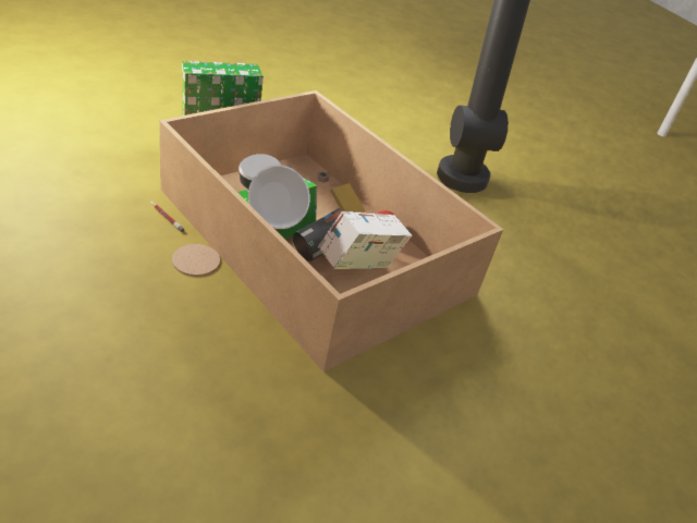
Prompt: In three-dimensional space, how far apart are the tile near x=346, y=198 and the coaster near x=195, y=259? (in m)
Response: Approximately 0.32 m

Prompt: Say the depth of the bowl near x=279, y=196. (in m)
Response: Approximately 1.28 m

Prompt: How far back from the lens is the coaster near x=195, y=259? (in m)
Response: Approximately 1.27 m

